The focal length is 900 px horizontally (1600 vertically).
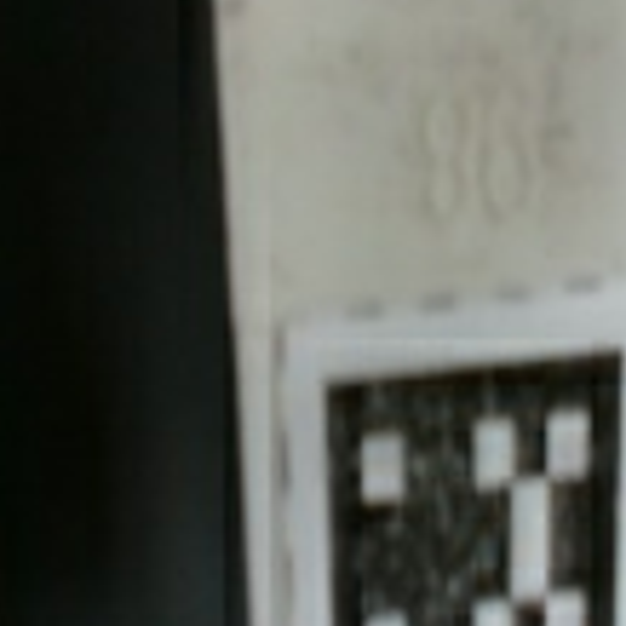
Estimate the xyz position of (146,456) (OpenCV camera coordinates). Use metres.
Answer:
(-0.018, 0.009, 0.097)

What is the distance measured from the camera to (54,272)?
0.093m

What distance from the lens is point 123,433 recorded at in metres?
0.097

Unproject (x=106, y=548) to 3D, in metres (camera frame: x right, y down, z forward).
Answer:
(-0.022, 0.014, 0.099)

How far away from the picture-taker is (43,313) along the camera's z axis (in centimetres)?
9.4

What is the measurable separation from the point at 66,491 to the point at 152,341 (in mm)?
13

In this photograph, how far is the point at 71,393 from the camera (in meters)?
0.096

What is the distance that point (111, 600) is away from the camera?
10.0 cm

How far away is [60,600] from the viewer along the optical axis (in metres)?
0.100

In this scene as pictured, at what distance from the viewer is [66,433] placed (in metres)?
0.096

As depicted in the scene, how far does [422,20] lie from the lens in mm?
87

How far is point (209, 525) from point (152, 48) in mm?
29

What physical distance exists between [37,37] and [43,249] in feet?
0.039

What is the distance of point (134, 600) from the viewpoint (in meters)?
0.100

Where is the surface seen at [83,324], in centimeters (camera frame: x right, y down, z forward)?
(-2.3, 0.1, 9.4)
